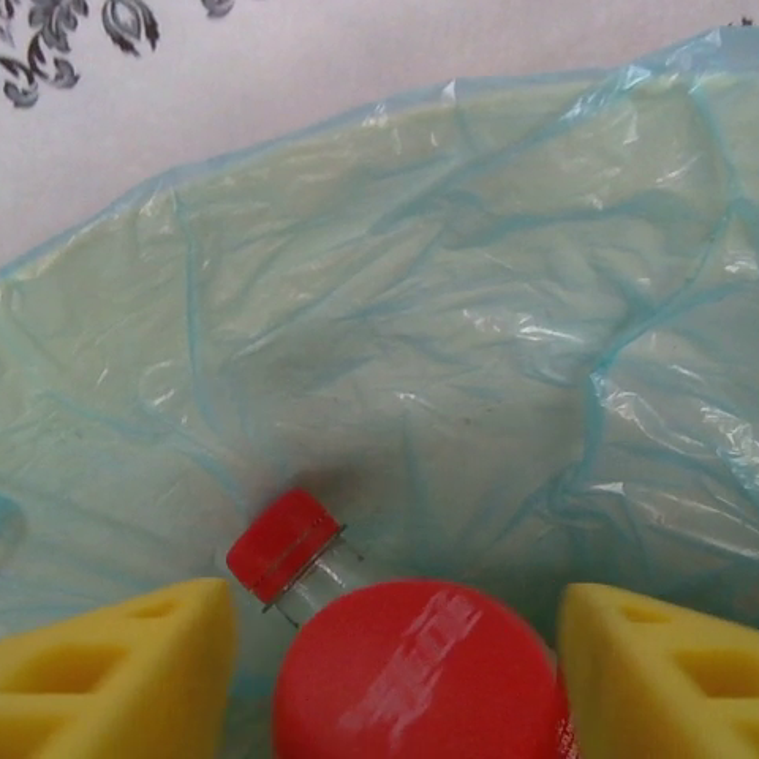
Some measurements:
Prompt: How long is a straight line from the fingertips to the teal liner @ column 530, row 318? Tell me briefly.
Response: The teal liner @ column 530, row 318 is 0.069 m away.

